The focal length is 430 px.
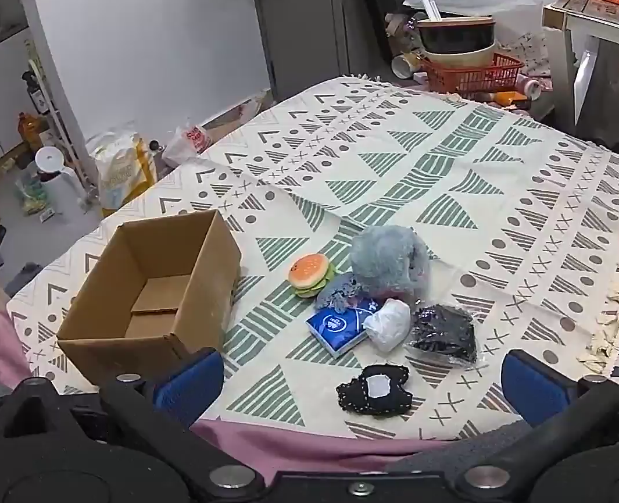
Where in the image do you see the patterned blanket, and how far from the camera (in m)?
(436,166), 0.630 m

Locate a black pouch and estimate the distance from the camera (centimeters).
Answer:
[375,390], 37.0 centimeters

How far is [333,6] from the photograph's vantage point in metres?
1.408

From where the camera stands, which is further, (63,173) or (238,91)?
(238,91)

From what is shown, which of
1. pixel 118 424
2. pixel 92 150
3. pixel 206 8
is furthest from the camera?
pixel 206 8

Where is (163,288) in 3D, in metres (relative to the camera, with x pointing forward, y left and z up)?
(0.555, 0.196, -0.049)

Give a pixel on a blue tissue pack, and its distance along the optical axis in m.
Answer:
(340,326), 0.425 m

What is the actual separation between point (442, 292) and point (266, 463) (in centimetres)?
25.3

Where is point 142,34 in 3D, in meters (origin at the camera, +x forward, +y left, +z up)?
(1.379, 0.640, 0.791)

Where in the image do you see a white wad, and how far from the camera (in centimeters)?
(387, 324), 39.9 centimeters

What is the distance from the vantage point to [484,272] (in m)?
0.464

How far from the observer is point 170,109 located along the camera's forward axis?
1.603 m

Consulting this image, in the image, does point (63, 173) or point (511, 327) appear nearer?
point (511, 327)

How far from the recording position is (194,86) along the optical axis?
1.640 meters

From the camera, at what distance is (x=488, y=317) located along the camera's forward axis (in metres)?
0.423

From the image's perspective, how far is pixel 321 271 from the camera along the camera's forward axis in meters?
0.475

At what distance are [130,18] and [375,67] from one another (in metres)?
0.961

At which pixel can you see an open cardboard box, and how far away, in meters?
[151,297], 0.544 meters

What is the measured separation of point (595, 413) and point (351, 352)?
367mm

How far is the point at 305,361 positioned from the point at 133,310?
24.8cm

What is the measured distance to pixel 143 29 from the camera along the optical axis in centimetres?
137.2

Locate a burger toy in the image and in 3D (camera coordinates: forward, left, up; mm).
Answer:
[312,274], at (475, -3, -25)

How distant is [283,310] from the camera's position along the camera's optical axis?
0.486 meters
